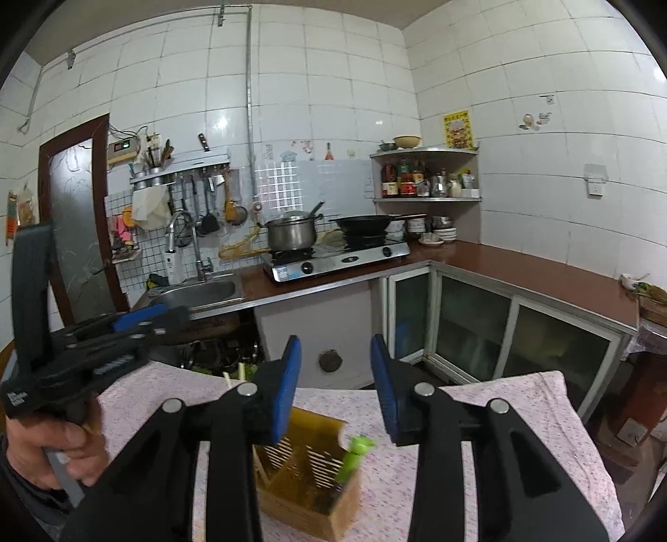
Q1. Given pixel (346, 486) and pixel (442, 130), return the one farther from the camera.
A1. Pixel (442, 130), it's more distant.

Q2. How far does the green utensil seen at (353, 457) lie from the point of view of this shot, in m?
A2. Maybe 0.189m.

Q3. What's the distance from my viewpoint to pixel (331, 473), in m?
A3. Roughly 0.238m from the viewpoint.

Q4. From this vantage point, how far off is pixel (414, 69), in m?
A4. 1.587m from the camera.

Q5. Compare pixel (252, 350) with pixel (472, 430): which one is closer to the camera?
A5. I'd say pixel (472, 430).

